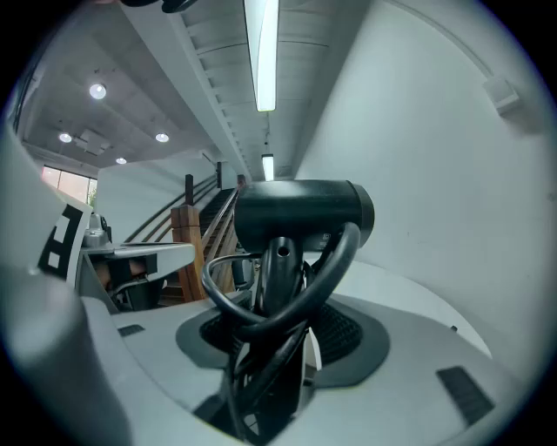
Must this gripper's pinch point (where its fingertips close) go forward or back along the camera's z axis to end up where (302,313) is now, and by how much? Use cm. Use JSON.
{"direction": "back", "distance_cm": 4.6}

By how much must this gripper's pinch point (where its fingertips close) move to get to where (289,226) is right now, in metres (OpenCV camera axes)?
(0.015, -0.052, -0.001)

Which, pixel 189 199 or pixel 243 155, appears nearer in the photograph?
pixel 243 155

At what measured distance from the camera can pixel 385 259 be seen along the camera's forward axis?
62.8 centimetres

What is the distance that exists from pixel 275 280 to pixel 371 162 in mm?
911

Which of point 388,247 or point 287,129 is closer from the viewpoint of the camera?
point 388,247

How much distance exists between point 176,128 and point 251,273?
4088 mm

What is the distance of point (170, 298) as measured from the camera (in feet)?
4.142

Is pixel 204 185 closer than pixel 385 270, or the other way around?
pixel 385 270

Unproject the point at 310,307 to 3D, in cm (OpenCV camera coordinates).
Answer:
(1.6, 4.2, 6.0)

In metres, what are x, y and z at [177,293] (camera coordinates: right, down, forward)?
(-1.286, 0.847, 1.308)

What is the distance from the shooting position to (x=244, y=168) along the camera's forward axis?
2.908m

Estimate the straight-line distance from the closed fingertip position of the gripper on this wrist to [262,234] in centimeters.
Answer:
4.6

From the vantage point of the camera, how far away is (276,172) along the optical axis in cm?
365.2

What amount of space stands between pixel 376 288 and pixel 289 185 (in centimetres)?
67.3

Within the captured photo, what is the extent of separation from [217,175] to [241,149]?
3468 millimetres

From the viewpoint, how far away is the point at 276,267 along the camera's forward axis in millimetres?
97

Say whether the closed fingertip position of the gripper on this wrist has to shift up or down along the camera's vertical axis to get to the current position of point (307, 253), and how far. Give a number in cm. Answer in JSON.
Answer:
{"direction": "up", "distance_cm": 2.9}

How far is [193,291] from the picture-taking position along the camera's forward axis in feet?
2.819

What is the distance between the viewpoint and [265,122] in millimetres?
1718

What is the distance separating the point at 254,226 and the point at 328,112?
1.517m

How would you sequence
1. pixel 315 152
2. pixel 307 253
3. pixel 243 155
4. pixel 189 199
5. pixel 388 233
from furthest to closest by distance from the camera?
1. pixel 189 199
2. pixel 243 155
3. pixel 315 152
4. pixel 388 233
5. pixel 307 253

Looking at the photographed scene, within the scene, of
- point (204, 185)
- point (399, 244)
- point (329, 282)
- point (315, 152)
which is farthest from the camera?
point (204, 185)

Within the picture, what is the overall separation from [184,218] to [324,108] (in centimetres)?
166.9

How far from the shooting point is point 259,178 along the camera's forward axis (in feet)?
13.020

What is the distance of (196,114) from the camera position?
1067mm

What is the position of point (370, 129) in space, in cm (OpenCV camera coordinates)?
(54.5, -58.3, 59.0)
